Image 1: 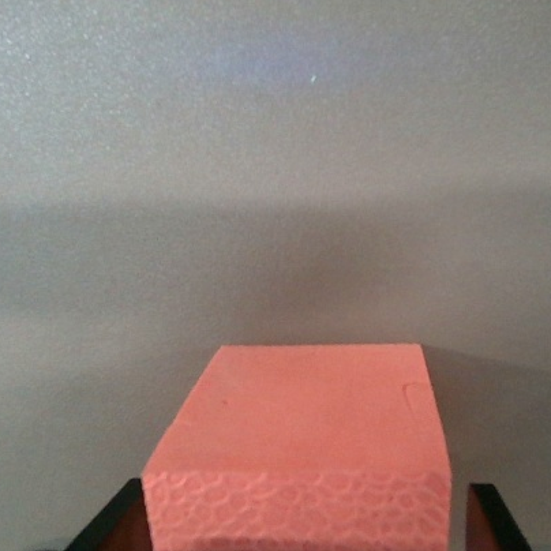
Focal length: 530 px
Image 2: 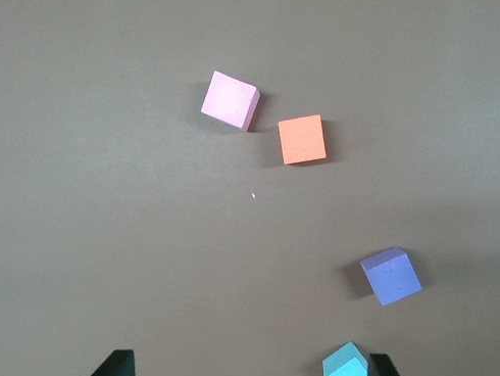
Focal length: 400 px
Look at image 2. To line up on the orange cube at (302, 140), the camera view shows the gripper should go up.
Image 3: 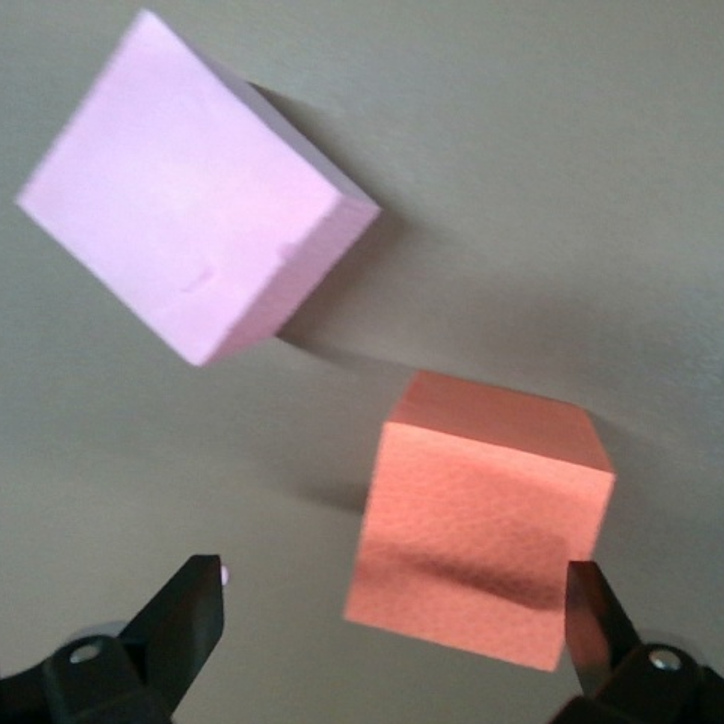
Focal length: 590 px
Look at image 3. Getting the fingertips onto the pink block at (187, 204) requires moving 5.0 cm left, 10.4 cm up and 1.2 cm back.
